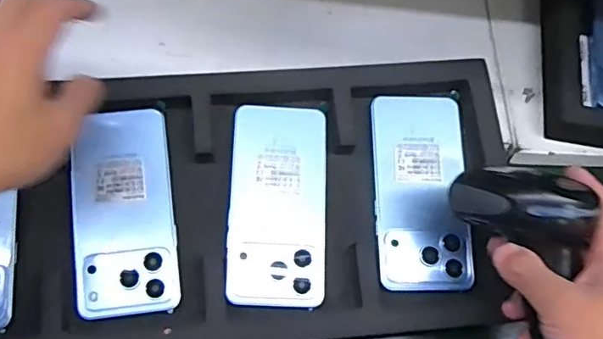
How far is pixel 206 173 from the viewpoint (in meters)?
0.41

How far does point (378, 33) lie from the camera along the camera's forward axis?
1.692 feet

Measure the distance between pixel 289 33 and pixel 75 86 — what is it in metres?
0.23

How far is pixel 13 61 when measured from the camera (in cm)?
28.5

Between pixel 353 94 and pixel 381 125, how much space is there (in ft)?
0.12

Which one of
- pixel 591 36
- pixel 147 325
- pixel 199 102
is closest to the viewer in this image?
pixel 147 325

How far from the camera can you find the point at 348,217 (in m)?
0.42

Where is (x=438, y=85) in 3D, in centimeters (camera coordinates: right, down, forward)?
(11.3, -6.9, 45.4)

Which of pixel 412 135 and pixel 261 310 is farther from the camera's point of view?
pixel 412 135

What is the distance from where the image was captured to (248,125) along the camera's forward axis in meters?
0.43

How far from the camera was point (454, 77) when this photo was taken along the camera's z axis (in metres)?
0.46

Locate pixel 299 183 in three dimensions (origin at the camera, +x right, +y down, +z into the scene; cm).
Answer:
(-0.2, 1.2, 42.1)

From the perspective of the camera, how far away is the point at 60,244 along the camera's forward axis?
1.253ft

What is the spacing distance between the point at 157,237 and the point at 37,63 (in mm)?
150

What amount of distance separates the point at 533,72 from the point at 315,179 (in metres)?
0.25

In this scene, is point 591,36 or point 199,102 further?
point 591,36

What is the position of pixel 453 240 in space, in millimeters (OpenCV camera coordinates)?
(120, 57, 423)

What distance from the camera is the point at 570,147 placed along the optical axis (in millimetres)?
488

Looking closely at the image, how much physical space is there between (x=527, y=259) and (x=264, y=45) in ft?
0.96

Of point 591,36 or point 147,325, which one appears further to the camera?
point 591,36

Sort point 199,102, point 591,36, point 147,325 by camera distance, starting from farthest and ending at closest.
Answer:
point 591,36 > point 199,102 > point 147,325

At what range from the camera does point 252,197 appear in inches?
16.20

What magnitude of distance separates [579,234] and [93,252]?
33.3 cm
